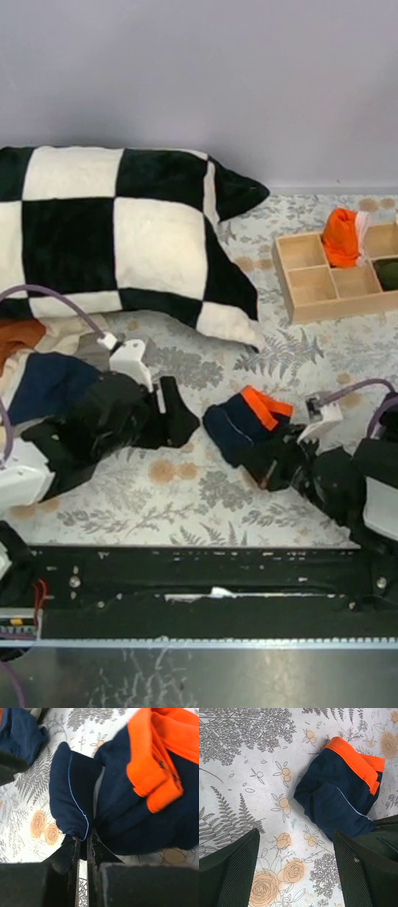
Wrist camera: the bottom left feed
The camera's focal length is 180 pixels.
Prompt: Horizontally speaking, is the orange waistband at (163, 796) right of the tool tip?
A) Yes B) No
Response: A

